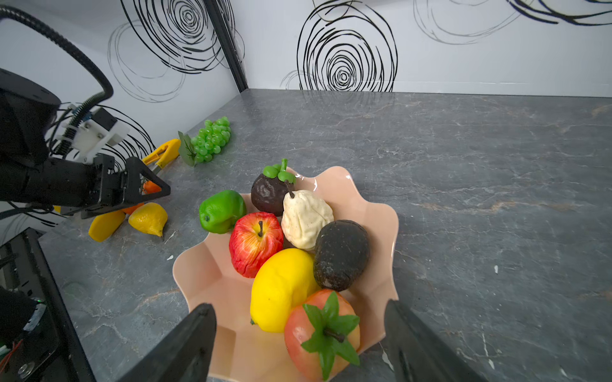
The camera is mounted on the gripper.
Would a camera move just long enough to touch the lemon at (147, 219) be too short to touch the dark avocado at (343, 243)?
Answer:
no
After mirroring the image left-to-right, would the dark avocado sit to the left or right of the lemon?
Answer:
left
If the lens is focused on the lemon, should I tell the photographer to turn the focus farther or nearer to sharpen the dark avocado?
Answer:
nearer
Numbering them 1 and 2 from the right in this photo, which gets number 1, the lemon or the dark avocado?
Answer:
the dark avocado
